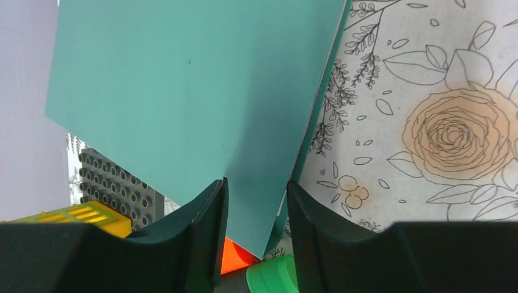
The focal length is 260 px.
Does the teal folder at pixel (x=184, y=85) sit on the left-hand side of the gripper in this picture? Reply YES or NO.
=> YES.
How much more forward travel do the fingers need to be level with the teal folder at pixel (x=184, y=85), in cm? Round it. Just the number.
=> 7
